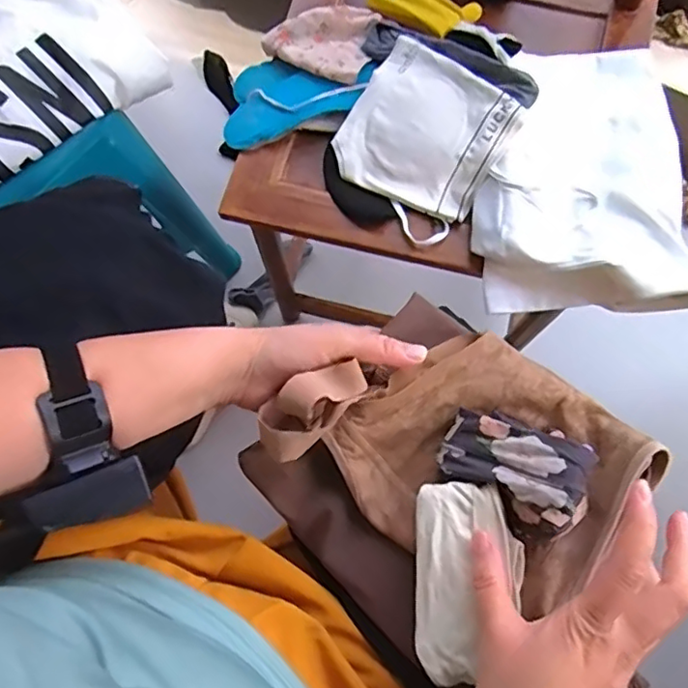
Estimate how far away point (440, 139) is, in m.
0.645
